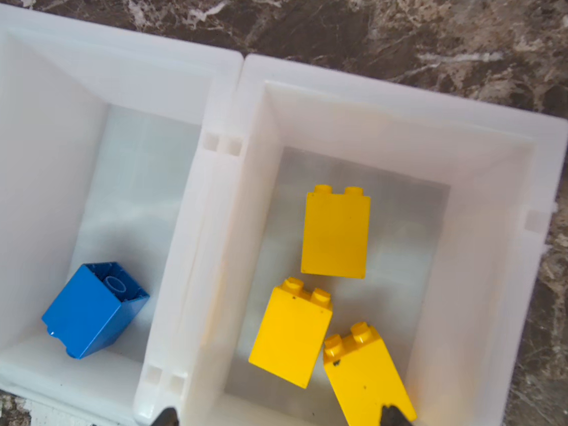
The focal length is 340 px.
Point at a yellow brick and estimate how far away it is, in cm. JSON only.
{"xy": [359, 367], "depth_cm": 16.5}
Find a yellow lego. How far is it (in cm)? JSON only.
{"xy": [336, 215], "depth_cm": 16.9}
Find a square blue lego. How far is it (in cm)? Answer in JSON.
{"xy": [101, 299], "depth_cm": 18.4}
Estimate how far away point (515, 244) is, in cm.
11.8
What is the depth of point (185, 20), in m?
0.223
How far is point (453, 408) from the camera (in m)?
0.130
